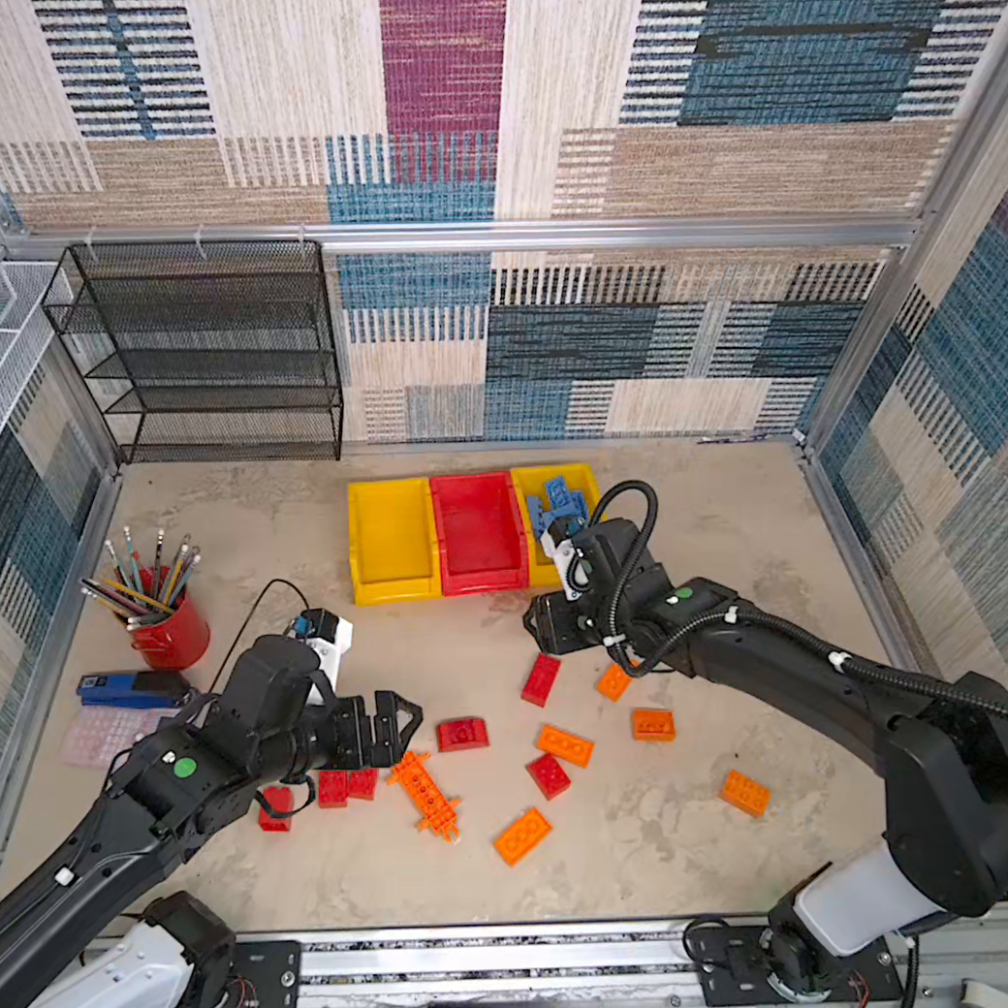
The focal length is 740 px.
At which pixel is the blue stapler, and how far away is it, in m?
(94, 689), 0.924 m
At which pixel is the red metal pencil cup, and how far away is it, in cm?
(169, 646), 91.3 cm
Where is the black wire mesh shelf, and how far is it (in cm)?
(184, 352), 112.4 cm
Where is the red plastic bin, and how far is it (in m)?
(490, 533), 1.132 m
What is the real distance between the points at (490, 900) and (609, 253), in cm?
83.0
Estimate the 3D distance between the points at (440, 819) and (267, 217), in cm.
77.3
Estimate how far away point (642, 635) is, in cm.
64.8
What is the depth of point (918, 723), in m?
0.47
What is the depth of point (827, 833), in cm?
84.5
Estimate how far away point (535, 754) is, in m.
0.89
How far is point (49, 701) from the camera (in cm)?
96.4
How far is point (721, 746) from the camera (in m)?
0.91
